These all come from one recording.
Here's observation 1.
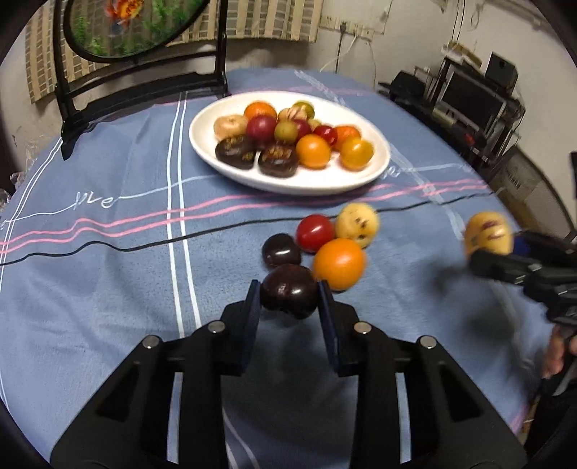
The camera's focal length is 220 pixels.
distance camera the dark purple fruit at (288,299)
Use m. 0.106
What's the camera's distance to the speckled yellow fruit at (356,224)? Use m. 0.170
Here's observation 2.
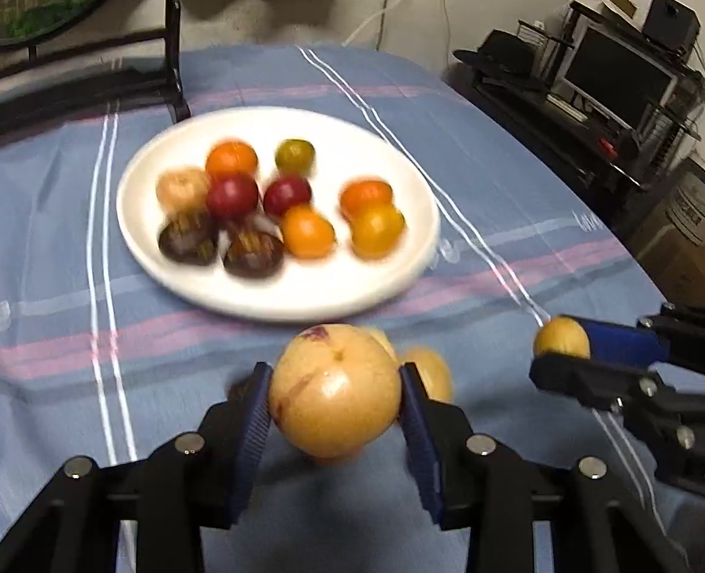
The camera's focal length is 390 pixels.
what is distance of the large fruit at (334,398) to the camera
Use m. 0.099
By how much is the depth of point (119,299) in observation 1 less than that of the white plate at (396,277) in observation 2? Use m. 0.126
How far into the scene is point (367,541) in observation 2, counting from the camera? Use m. 0.168
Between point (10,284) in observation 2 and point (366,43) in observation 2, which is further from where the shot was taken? point (366,43) in observation 2
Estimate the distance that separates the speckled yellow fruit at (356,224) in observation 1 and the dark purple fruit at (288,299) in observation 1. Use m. 0.092
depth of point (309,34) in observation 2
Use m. 0.963
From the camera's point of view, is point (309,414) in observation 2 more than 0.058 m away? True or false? True
